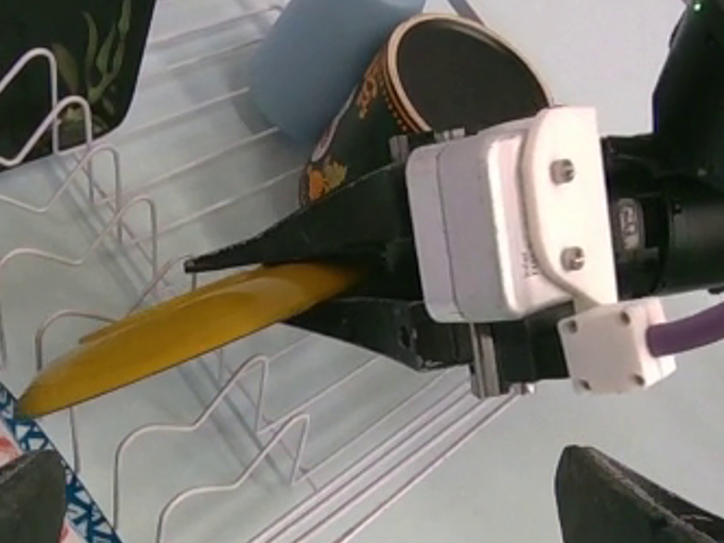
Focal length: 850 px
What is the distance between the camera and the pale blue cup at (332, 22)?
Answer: 47.0 centimetres
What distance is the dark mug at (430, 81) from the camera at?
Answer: 43.5 centimetres
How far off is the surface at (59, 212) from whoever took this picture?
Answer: 45.3 centimetres
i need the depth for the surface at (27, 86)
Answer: 41.2 centimetres
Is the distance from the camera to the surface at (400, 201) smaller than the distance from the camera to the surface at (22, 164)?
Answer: Yes
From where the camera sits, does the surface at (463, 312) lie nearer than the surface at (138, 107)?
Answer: Yes
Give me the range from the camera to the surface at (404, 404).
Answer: 50.0 centimetres
